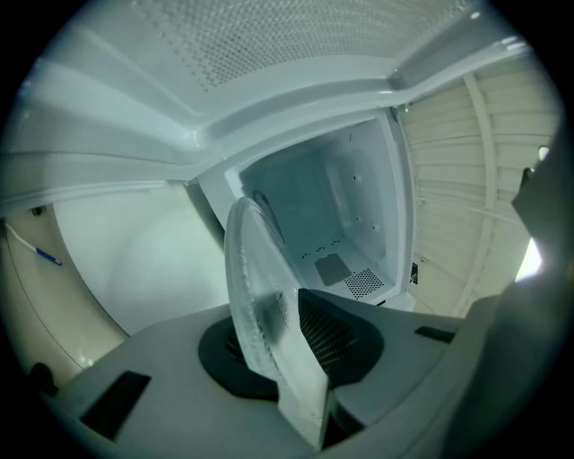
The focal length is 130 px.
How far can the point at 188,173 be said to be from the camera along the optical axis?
3.59 inches

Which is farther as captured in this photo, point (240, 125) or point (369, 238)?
point (369, 238)

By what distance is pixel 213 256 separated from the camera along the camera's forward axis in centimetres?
13.7

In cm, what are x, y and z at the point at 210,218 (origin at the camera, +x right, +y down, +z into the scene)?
(-9.0, -1.2, 14.6)

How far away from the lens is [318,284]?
12.20 inches

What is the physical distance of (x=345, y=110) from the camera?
92mm

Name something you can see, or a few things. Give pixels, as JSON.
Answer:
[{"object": "clear glass turntable plate", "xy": [253, 270]}]

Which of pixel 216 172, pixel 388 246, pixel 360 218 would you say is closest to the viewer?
pixel 216 172

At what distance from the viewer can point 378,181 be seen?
16.9 centimetres

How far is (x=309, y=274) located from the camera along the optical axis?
1.161 feet

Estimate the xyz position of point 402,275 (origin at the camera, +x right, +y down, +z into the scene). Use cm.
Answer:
(21.8, 8.9, 20.4)

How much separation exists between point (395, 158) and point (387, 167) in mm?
15

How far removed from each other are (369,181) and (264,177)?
0.855ft

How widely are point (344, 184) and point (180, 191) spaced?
32.7 centimetres

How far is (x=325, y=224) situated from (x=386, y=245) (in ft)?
0.738

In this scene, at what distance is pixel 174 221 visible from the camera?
0.097 metres

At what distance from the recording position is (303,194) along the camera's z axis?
1.274 feet

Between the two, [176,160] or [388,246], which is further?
[388,246]
